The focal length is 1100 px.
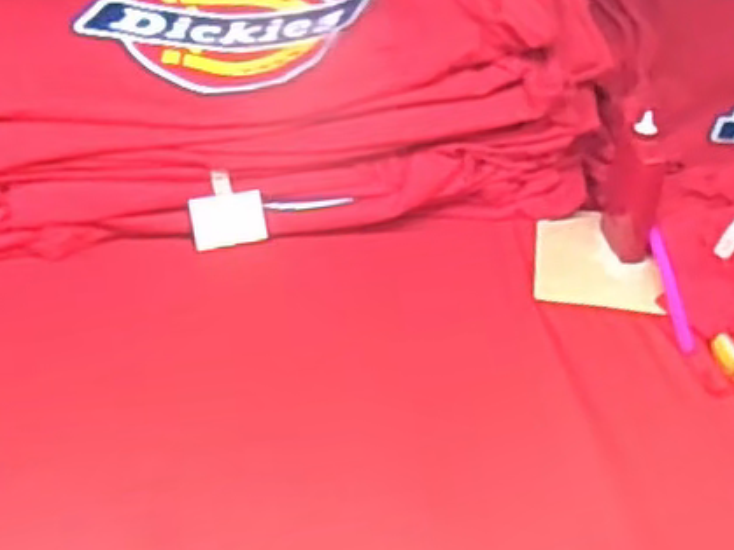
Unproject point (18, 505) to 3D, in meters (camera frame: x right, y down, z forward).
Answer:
(-0.205, 0.136, 0.684)

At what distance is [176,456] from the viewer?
717 millimetres

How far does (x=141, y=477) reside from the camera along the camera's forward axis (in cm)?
70.3

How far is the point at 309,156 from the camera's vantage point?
0.86 m

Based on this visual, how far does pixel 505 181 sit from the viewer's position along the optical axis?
0.89m

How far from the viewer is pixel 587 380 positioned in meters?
0.76

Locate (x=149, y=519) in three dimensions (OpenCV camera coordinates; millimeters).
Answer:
(-128, 145, 681)

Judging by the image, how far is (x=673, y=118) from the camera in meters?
1.00

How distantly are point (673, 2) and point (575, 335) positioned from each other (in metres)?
0.50

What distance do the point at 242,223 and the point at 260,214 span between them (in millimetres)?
15

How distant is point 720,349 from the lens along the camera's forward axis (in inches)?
30.51

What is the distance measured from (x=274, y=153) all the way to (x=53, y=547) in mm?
336

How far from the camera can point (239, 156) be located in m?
0.86

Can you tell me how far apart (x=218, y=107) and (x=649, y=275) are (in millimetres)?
361

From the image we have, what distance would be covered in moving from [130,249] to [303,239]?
0.13 m

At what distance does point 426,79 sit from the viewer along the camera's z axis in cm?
83.1

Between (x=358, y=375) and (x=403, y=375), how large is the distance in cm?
3.2

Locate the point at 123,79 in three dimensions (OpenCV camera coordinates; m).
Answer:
(-0.183, -0.150, 0.847)
